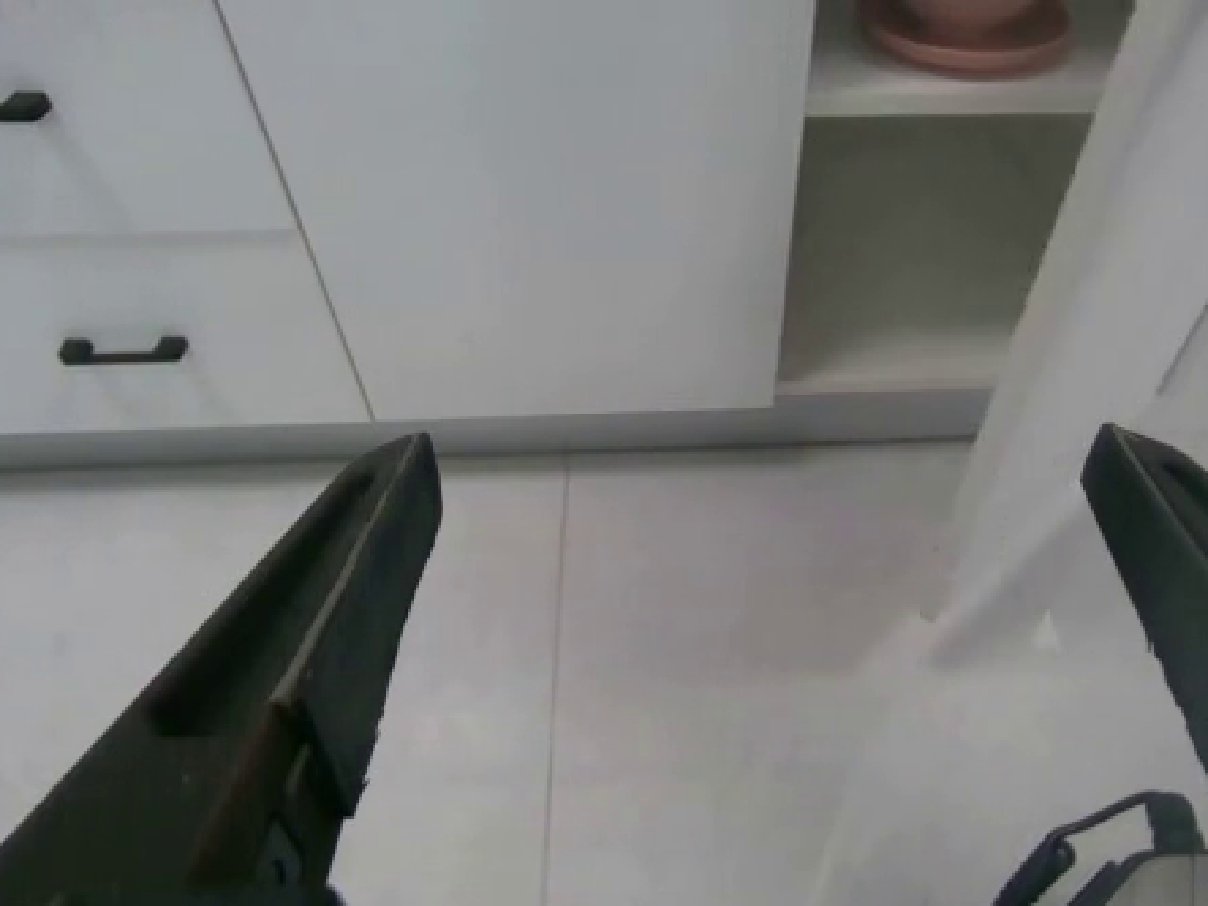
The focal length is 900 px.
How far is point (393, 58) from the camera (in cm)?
60.5
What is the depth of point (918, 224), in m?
1.063
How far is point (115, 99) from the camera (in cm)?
61.0
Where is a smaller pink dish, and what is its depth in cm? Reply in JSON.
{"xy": [1021, 50], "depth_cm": 68.8}
